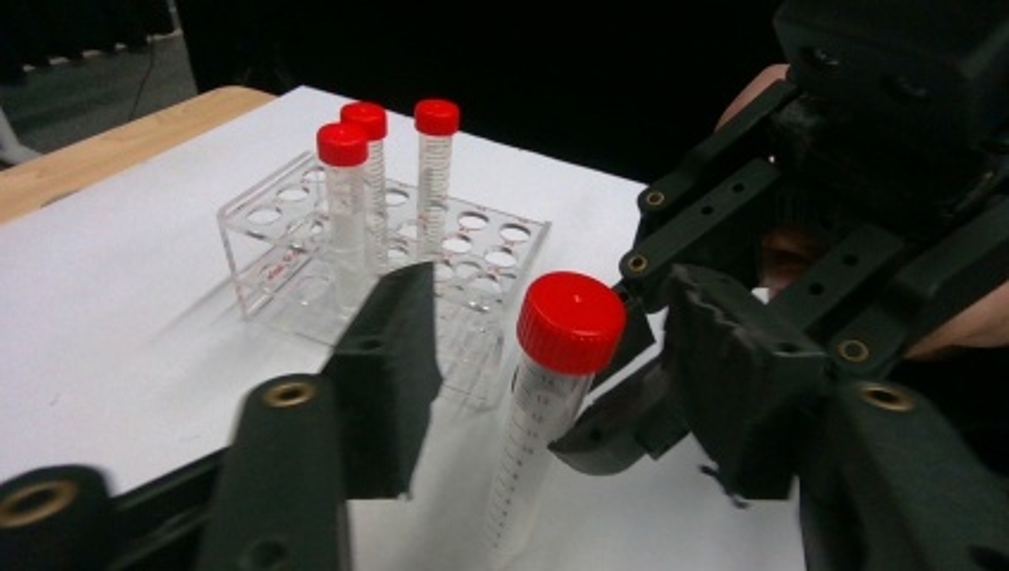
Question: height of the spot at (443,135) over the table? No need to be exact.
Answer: Its height is 12 cm.

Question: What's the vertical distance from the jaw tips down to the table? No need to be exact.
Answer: I'd estimate 15 cm.

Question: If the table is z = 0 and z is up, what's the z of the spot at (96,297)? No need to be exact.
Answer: It's 0 cm up.

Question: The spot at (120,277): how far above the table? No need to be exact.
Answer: Its height is 0 cm.

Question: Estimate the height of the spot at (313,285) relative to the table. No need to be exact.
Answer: Its height is 2 cm.

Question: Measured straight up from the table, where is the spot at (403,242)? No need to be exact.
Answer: Its height is 7 cm.

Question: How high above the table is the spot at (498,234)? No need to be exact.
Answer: It's 7 cm up.

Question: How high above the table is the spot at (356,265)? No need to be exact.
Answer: Its height is 6 cm.

